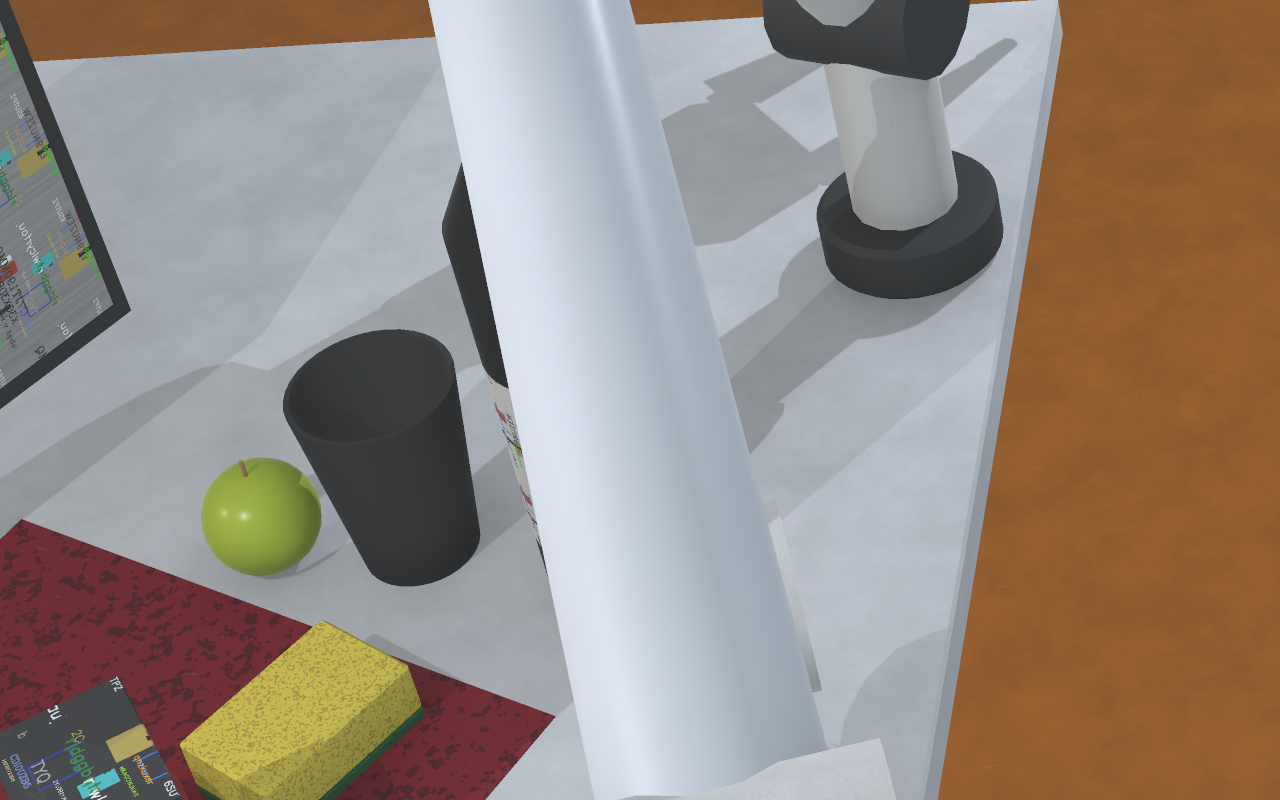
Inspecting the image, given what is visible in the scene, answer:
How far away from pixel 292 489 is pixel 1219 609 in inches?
44.48

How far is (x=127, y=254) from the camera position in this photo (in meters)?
1.95

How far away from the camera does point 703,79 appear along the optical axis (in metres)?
1.97

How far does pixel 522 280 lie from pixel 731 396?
0.244 ft

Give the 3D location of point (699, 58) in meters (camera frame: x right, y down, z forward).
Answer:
(0.037, -0.215, 1.985)

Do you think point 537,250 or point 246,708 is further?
point 246,708

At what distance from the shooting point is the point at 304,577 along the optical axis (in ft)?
5.53

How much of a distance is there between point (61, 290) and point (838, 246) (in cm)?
42.6

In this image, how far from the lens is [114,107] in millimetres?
2082

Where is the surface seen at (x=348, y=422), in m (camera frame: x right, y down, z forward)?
(-0.154, 0.012, 1.668)

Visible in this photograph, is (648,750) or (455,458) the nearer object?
(648,750)

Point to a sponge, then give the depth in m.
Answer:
(305, 722), 1.548 m

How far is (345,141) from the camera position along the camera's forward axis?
2.00 meters

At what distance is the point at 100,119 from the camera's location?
6.807 ft

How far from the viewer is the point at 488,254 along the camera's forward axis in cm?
99.9

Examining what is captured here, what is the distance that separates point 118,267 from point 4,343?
279 millimetres

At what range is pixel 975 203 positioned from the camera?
5.764ft

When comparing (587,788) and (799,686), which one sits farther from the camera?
(587,788)
